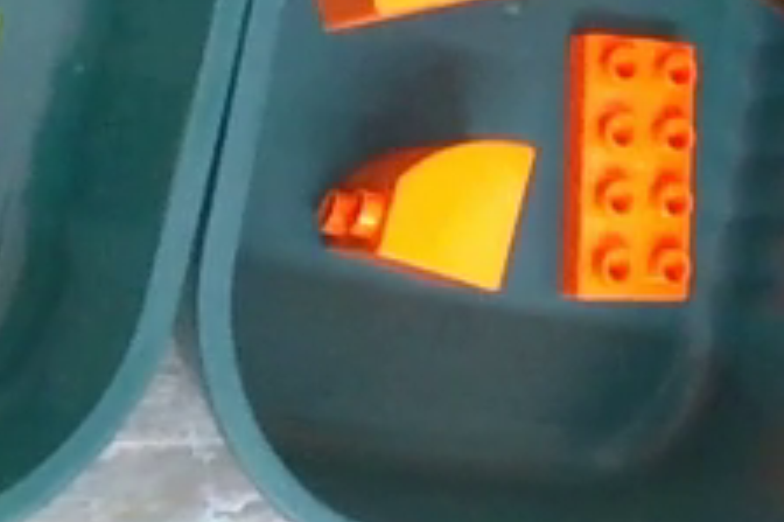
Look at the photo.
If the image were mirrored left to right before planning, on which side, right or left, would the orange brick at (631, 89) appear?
Left
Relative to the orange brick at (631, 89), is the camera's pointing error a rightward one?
No
